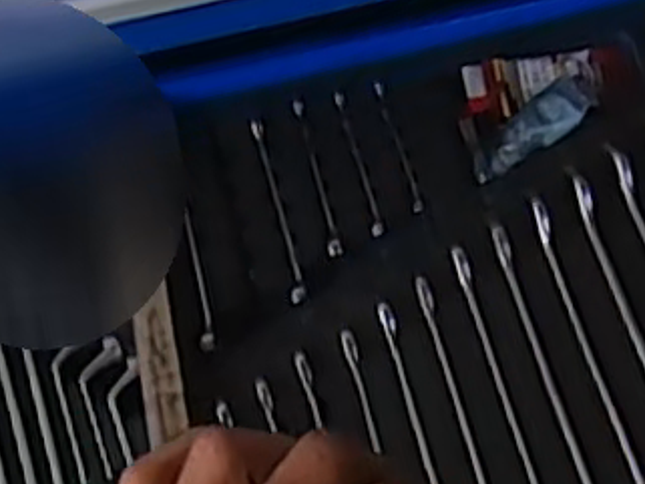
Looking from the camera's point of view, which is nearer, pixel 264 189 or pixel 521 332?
pixel 521 332

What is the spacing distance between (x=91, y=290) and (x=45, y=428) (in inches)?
3.42

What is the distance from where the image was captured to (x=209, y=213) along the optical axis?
681 mm

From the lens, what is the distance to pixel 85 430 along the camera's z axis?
24.02 inches

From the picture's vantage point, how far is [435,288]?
63.0 centimetres

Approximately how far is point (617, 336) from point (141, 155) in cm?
31.0

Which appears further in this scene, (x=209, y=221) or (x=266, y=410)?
(x=209, y=221)

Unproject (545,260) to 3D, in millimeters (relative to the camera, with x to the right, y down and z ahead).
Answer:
(127, 10, 636)

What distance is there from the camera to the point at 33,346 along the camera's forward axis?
64.0cm

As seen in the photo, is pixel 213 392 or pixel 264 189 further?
pixel 264 189

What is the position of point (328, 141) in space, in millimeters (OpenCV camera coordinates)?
(4, -63, 702)

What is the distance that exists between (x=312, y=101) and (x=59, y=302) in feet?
0.658

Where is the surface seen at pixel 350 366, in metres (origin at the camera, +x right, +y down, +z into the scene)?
(0.015, 0.068, 0.612)

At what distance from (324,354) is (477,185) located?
0.477 feet

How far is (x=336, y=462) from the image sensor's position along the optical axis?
29.0cm

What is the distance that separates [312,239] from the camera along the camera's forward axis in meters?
0.664

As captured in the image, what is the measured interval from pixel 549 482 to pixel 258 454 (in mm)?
318

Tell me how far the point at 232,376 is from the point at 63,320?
108 millimetres

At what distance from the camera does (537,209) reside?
649mm

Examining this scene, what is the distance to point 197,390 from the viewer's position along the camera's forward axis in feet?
1.995

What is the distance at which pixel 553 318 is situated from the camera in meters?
0.621
